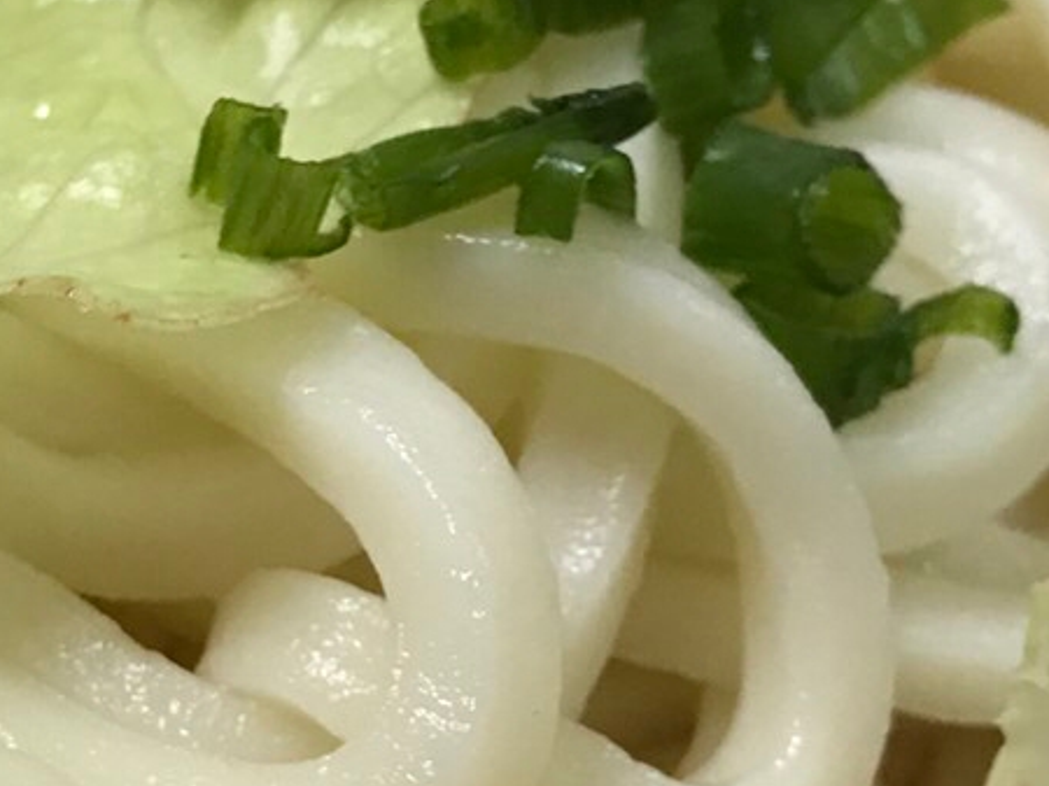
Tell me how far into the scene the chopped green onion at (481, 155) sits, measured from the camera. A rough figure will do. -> about 0.24 meters
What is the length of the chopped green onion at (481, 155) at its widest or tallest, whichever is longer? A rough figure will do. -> about 0.02 meters
